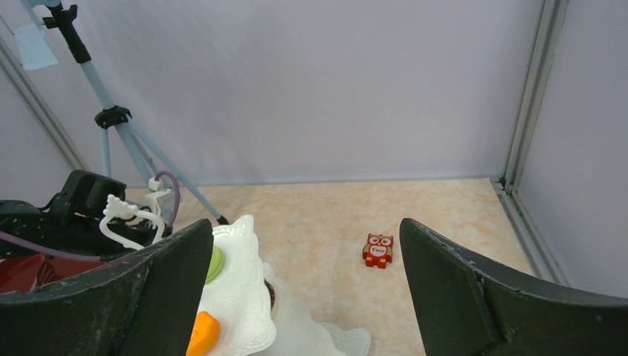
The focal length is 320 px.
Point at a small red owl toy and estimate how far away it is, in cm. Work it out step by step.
Pixel: (378, 248)
Edge pixels: (363, 250), (392, 252)
Size in the image = sqrt((392 - 363)^2 + (252 - 250)^2) = 29 px
Actual size ≈ 5.3 cm
Depth = focal length * actual size / size in the image = 320 * 5.3 / 29 = 58.5 cm
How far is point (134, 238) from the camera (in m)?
0.479
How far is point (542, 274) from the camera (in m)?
0.563
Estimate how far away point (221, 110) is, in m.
0.796
